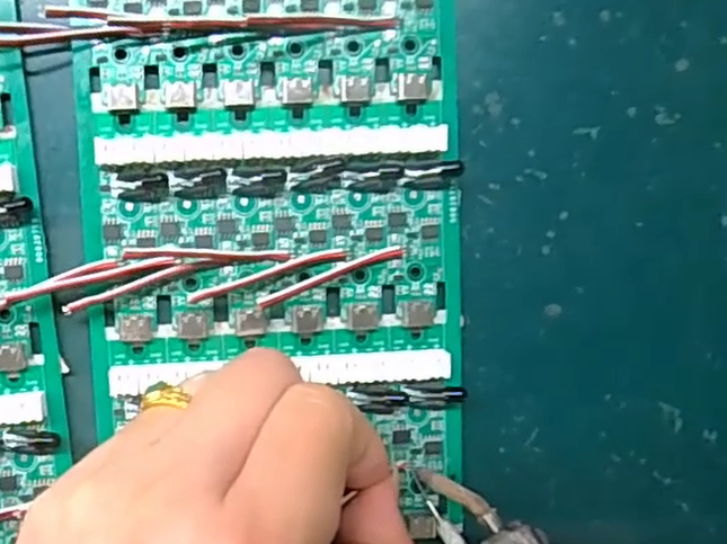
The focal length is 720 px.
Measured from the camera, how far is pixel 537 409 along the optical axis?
227 millimetres

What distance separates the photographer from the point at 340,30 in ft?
0.68

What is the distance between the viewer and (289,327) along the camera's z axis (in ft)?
0.68

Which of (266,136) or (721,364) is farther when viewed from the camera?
(721,364)

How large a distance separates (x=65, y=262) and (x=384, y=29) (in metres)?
0.11

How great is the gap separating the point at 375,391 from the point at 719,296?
10.9cm

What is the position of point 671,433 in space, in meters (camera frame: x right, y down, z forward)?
(0.092, 0.050, 0.236)

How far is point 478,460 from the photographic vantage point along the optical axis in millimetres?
223

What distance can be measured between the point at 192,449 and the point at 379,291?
0.08m

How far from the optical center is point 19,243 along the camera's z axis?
19.0 cm

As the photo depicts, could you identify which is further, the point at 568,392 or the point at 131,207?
the point at 568,392

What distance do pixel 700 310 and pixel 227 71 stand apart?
0.16 m

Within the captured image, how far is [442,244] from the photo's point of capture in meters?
0.21

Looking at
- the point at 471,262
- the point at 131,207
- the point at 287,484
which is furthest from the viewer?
the point at 471,262

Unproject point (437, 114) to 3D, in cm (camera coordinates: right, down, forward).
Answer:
(2.0, -4.4, 21.4)

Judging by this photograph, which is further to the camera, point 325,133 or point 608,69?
point 608,69

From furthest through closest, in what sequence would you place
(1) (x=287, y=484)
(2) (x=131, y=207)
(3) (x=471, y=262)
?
(3) (x=471, y=262) → (2) (x=131, y=207) → (1) (x=287, y=484)

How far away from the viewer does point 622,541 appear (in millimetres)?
233

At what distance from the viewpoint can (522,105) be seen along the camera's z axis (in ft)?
0.73

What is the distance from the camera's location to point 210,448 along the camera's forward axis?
0.15 m

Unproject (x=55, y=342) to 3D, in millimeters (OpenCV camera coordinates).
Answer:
(-87, 20, 193)

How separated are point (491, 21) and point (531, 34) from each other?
1.2cm

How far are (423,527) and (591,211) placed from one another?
0.346 ft
